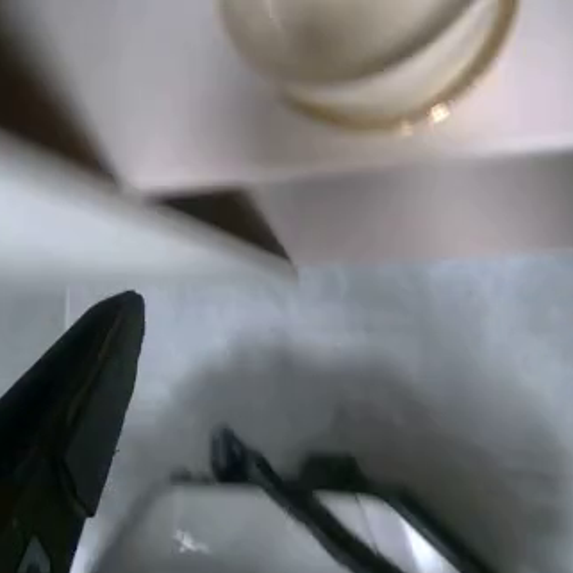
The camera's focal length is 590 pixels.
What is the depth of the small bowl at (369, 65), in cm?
32.0
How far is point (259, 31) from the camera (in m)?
0.331
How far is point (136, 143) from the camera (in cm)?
36.3
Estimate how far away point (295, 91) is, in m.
0.319
